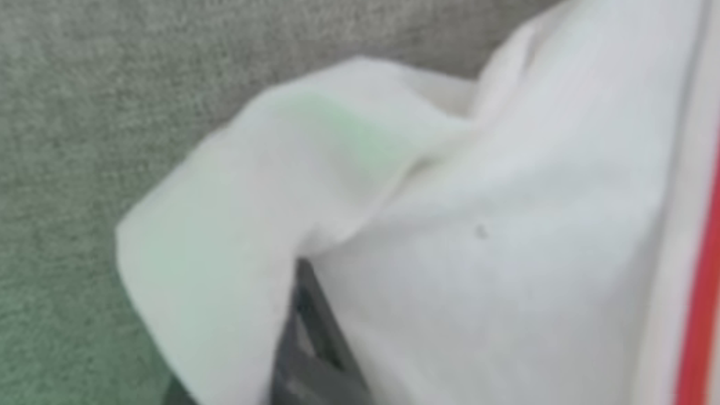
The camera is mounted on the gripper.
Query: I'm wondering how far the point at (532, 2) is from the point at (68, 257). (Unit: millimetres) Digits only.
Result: 73
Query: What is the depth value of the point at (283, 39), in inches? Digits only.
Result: 3.5
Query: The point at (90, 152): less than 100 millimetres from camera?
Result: yes
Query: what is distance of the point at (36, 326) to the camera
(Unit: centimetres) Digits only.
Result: 8.2
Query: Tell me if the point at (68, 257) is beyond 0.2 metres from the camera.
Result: no
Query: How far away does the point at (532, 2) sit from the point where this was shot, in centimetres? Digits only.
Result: 10.0
